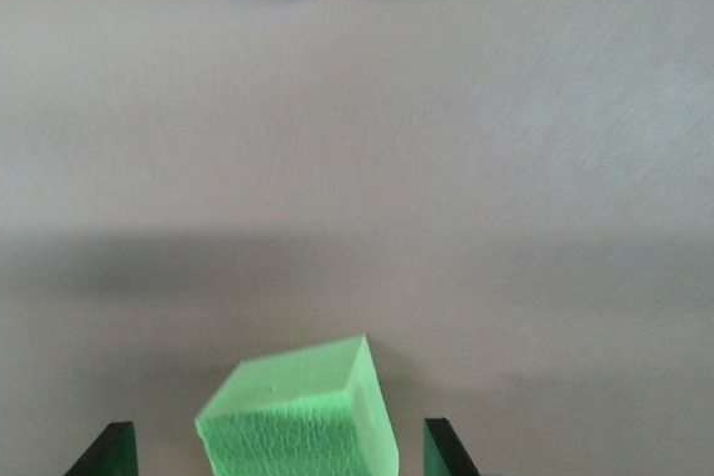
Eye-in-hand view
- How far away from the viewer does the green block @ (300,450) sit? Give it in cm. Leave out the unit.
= 15.5
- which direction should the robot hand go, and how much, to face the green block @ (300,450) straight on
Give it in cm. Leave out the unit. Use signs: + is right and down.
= 0.7, 0.3
